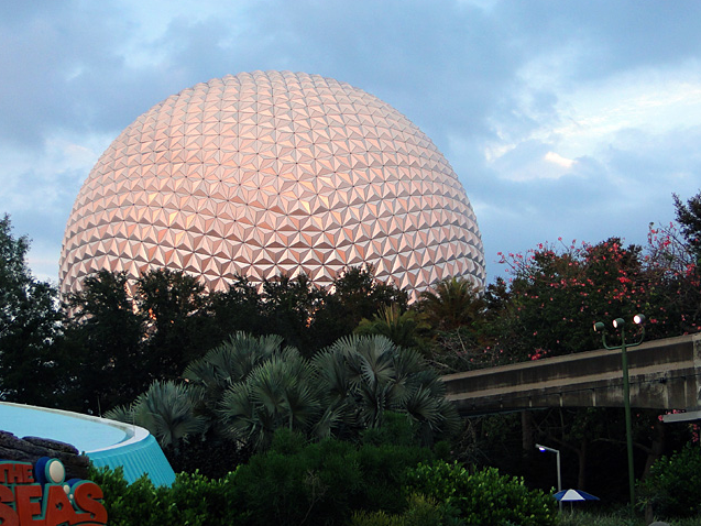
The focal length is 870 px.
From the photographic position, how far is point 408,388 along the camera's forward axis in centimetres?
2123

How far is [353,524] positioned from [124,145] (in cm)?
3589

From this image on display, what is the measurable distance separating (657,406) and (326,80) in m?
33.7

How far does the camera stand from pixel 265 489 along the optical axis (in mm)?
13881

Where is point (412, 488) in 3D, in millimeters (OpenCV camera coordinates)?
(1068, 3897, 15185)

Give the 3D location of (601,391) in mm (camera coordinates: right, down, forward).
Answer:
(6399, 3267, 22252)

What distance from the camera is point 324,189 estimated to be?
41.3 meters

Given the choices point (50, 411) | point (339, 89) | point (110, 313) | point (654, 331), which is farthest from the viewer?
point (339, 89)

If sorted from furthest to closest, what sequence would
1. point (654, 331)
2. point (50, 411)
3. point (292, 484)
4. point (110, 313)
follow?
point (110, 313) > point (654, 331) > point (50, 411) > point (292, 484)

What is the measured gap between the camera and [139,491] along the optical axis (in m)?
13.1

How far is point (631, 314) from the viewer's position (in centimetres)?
2730

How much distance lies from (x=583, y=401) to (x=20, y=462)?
17422 mm

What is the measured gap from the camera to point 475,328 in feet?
117

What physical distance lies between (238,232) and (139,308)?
560cm

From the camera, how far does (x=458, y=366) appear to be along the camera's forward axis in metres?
32.4

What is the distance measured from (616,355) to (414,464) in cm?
819

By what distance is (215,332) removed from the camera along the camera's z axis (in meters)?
34.2

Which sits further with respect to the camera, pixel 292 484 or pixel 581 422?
pixel 581 422

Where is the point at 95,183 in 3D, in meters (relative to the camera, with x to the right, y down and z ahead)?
(-13.37, -4.18, 45.59)

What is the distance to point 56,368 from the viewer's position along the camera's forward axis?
1379 inches

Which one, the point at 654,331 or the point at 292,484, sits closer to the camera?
the point at 292,484

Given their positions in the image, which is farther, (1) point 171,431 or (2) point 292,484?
(1) point 171,431

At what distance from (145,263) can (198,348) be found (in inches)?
308
